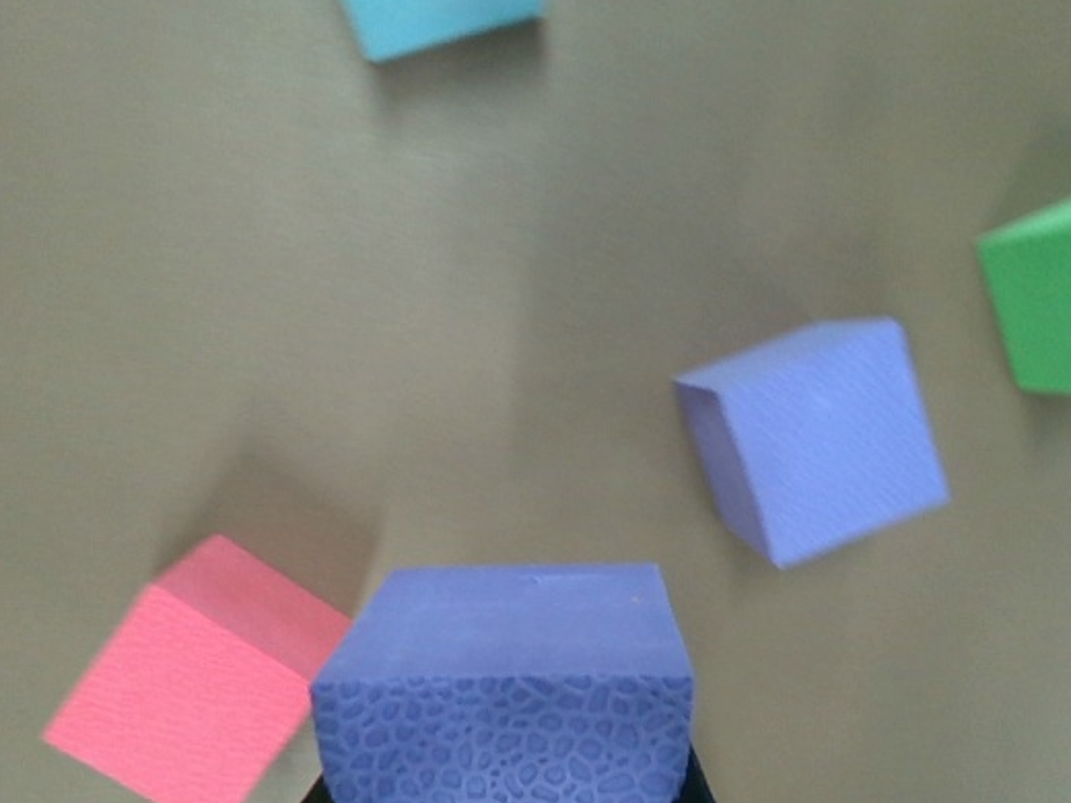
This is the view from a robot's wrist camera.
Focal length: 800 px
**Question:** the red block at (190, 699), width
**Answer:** 61 mm

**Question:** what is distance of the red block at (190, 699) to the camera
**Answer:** 239 mm

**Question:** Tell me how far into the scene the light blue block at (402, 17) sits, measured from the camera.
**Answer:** 241 mm

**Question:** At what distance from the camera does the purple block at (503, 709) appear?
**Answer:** 124 mm

